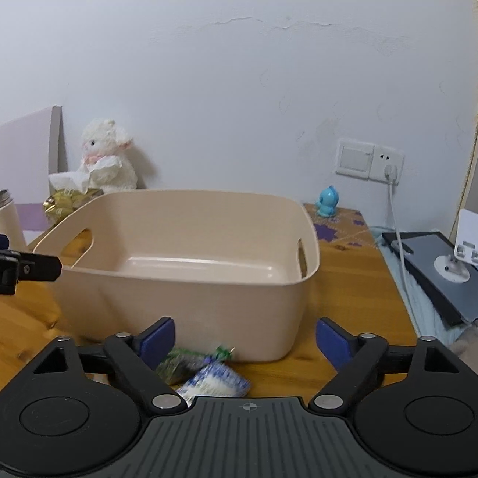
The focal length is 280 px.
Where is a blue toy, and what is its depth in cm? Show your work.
Pixel: (327, 201)
Edges: (323, 217), (331, 185)
Size in pixels = √((331 − 323)² + (217 − 185)²) = 33 px
True size ≈ 7.5 cm
Depth = focal length × true size / size in pixels = 280 × 7.5 / 33 = 63.6 cm
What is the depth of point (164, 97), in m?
0.581
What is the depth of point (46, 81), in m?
0.544
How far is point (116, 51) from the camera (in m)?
0.508
